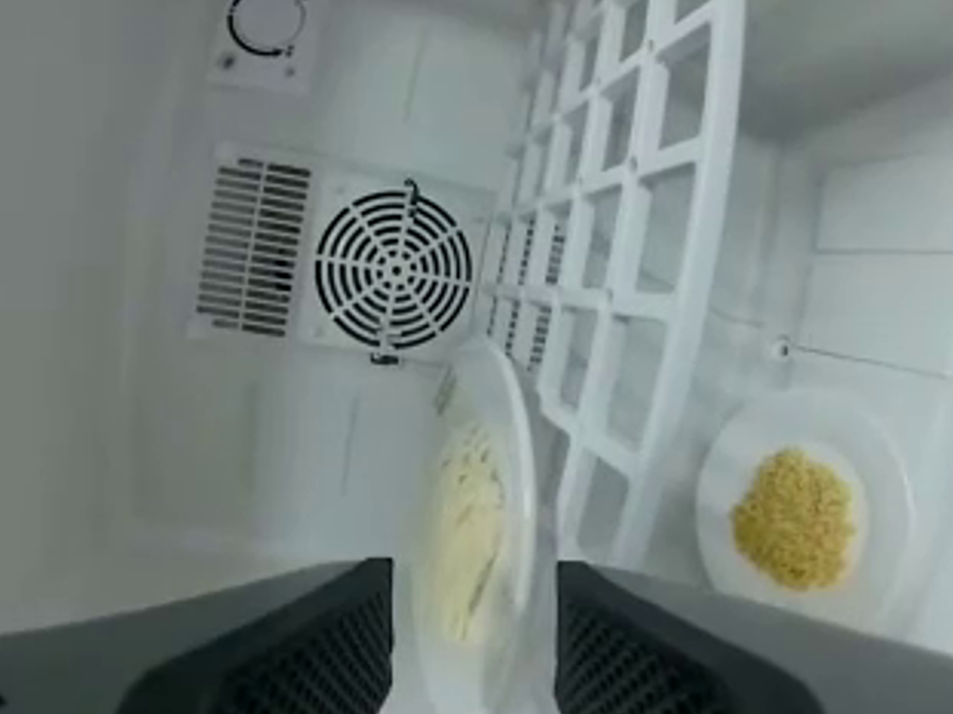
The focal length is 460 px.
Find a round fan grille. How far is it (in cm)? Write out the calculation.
Pixel: (393, 262)
Edges: (350, 204), (436, 334)
Size in the image = √((436 - 350)² + (334 - 204)²) = 156 px
True size ≈ 7.8 cm
Depth = focal length · true size / size in the image = 460 · 7.8 / 156 = 23.0 cm
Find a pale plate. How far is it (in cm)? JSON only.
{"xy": [828, 427], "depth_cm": 22.6}
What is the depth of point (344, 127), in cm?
22.1
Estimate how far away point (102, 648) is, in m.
0.048
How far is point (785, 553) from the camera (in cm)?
23.1
